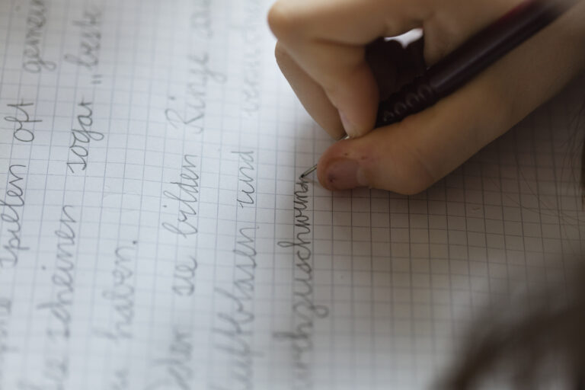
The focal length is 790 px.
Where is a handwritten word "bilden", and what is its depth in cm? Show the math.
Location: (184, 199)
Edges: (181, 236), (190, 155)
Size in pixels = sqrt((190 - 181)**2 + (236 - 155)**2) = 81 px
Real size ~ 2.2 cm
Depth = focal length * real size / size in pixels = 790 * 2.2 / 81 = 21.5 cm
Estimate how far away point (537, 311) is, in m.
0.20
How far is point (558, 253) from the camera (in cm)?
21.0
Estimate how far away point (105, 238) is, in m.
0.20
